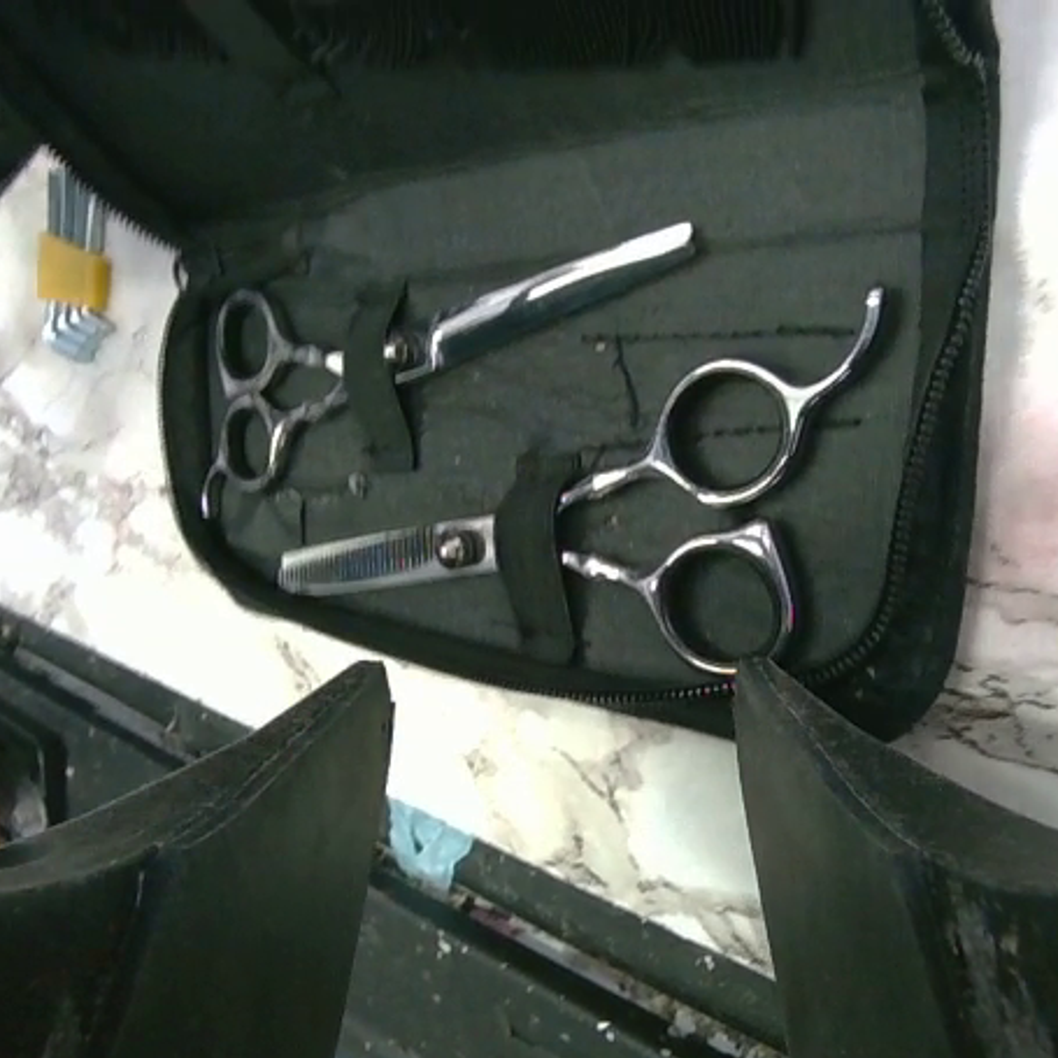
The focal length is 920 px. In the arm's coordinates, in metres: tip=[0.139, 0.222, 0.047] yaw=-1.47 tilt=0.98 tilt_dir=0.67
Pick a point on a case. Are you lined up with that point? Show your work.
Case: at (361, 161)
Going straight down, the gripper lands at: (667, 653)
Offset right in the image: about -0.072 m
Offset up in the image: about 0.103 m
Image right, in the arm's axes = (cos(yaw), sin(yaw)) = (cos(-1.47), sin(-1.47)) = (0.101, -0.995)
Image up, in the arm's axes = (-sin(yaw), cos(yaw)) = (0.995, 0.101)
Move = offset right * image right + offset up * image up = -0.072 * (0.101, -0.995) + 0.103 * (0.995, 0.101) = (0.095, 0.082) m
Target = tip + move = (0.139, 0.222) + (0.095, 0.082) = (0.234, 0.304) m
Distance to move = sqrt(0.095^2 + 0.082^2) = 0.125 m
Lined up (within 0.02 m)? 0.125 >= 0.02, so no
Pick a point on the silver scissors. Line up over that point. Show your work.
Silver scissors: at (454, 547)
Going straight down, the gripper lands at: (667, 653)
Offset right in the image: about -0.052 m
Offset up in the image: about 0.018 m
Image right, in the arm's axes = (cos(yaw), sin(yaw)) = (cos(-1.47), sin(-1.47)) = (0.101, -0.995)
Image up, in the arm's axes = (-sin(yaw), cos(yaw)) = (0.995, 0.101)
Move = offset right * image right + offset up * image up = -0.052 * (0.101, -0.995) + 0.018 * (0.995, 0.101) = (0.013, 0.054) m
Target = tip + move = (0.139, 0.222) + (0.013, 0.054) = (0.152, 0.276) m
Distance to move = sqrt(0.013^2 + 0.054^2) = 0.056 m
Lined up before moving (within 0.02 m)? 0.056 >= 0.02, so no
